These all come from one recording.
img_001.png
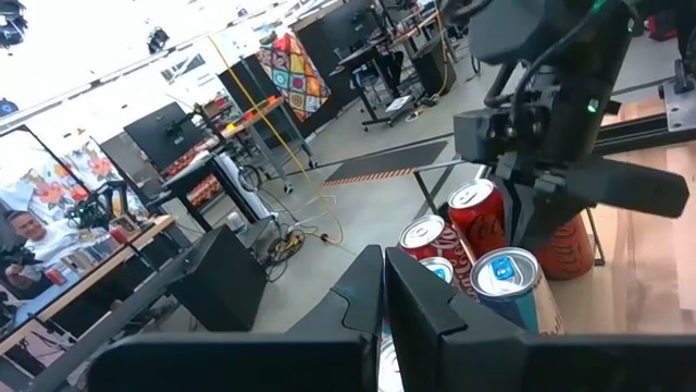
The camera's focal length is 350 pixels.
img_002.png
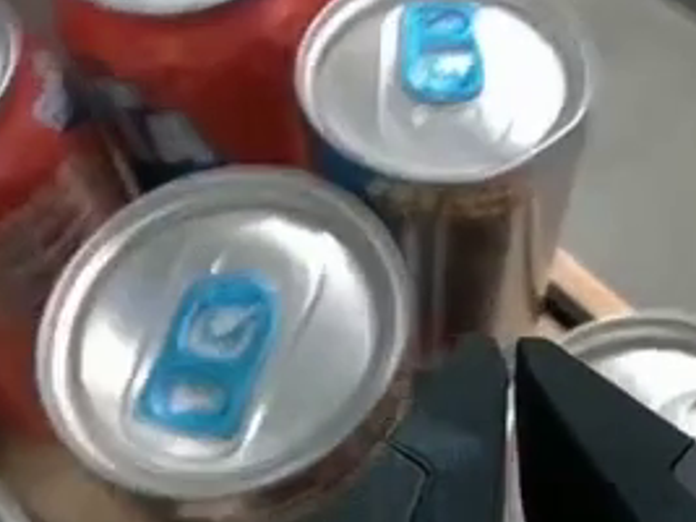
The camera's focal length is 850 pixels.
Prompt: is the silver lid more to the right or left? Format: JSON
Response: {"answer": "left"}

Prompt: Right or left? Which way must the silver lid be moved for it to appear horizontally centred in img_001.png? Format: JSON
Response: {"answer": "left"}

